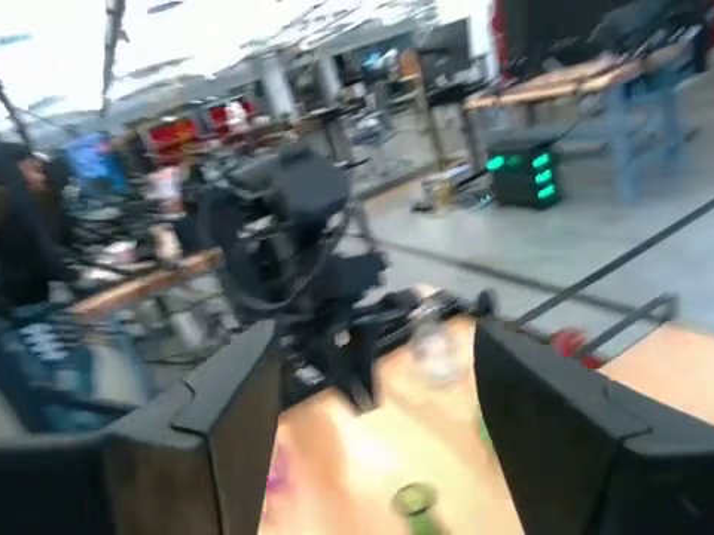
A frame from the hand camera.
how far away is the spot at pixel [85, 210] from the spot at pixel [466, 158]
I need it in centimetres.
343.5cm.

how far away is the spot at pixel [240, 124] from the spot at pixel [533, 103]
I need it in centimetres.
303.0cm.

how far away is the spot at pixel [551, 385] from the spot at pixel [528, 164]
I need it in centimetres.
374.6cm.

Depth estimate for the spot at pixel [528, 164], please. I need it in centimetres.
354.3cm.

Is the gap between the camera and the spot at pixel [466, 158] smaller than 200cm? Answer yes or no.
No.

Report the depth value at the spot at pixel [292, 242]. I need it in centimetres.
45.0cm.

